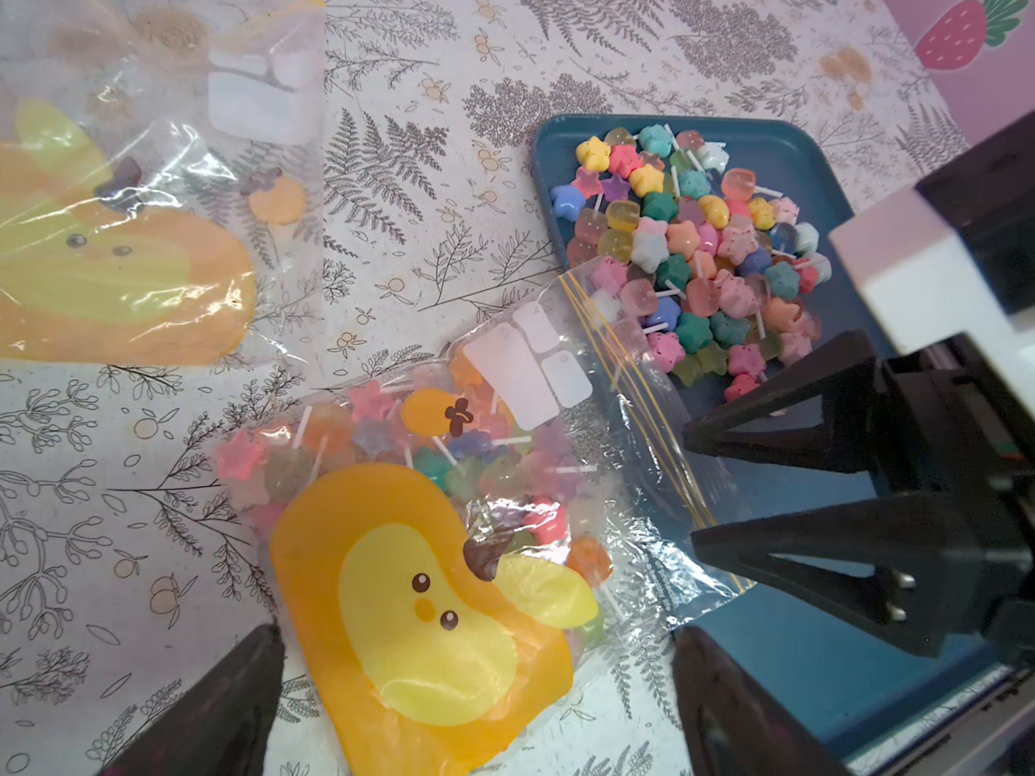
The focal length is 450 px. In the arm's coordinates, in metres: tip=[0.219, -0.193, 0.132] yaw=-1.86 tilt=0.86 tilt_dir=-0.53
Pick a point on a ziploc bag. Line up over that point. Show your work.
Ziploc bag: at (451, 496)
Where the gripper would land: (420, 605)
Offset right in the picture ~ 0.012 m
Offset up in the picture ~ 0.040 m
Picture right, in the arm's axes = (cos(yaw), sin(yaw)) = (cos(-1.86), sin(-1.86)) = (-0.285, -0.958)
Picture up, in the arm's axes = (-sin(yaw), cos(yaw)) = (0.958, -0.285)
Move = offset right * picture right + offset up * picture up = 0.012 * (-0.285, -0.958) + 0.040 * (0.958, -0.285) = (0.035, -0.023) m
Target = tip + move = (0.219, -0.193) + (0.035, -0.023) = (0.254, -0.216) m
Distance to move = sqrt(0.035**2 + (-0.023)**2) = 0.042 m
Lined up before the move (within 0.02 m)? 0.042 >= 0.02, so no
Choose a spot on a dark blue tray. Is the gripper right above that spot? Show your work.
Dark blue tray: at (843, 679)
Where the gripper would land: (420, 605)
Offset right in the picture ~ 0.237 m
Offset up in the picture ~ -0.041 m
Picture right, in the arm's axes = (cos(yaw), sin(yaw)) = (cos(-1.86), sin(-1.86)) = (-0.285, -0.958)
Picture up, in the arm's axes = (-sin(yaw), cos(yaw)) = (0.958, -0.285)
Move = offset right * picture right + offset up * picture up = 0.237 * (-0.285, -0.958) + (-0.041) * (0.958, -0.285) = (-0.107, -0.215) m
Target = tip + move = (0.219, -0.193) + (-0.107, -0.215) = (0.112, -0.408) m
Distance to move = sqrt((-0.107)**2 + (-0.215)**2) = 0.240 m
Lined up (within 0.02 m)? 0.240 >= 0.02, so no
